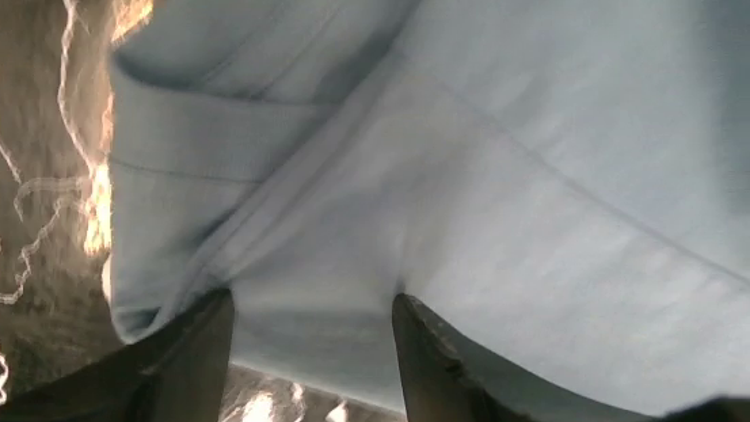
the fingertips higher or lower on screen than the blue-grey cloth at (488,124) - Lower.
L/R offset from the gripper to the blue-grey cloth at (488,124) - Right 45 mm.
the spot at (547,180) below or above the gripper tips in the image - Above.
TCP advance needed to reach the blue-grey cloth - 27 mm.
